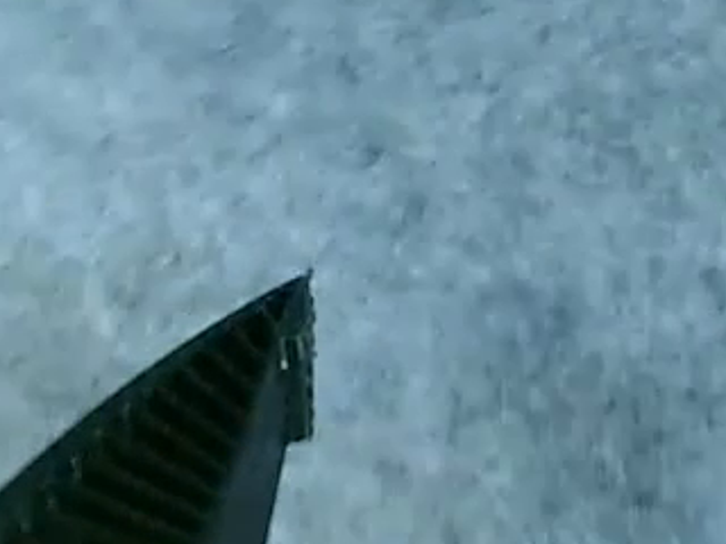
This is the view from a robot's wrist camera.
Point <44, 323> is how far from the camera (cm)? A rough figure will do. 17
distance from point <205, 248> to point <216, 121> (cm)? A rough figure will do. 2
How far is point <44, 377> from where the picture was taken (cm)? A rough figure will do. 18
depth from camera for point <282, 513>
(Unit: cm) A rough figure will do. 17
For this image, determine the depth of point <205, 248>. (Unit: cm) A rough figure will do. 17
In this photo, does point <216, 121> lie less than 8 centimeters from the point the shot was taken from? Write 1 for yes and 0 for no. 0
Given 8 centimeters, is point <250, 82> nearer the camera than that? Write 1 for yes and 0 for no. 0
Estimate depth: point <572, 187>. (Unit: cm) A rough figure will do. 16
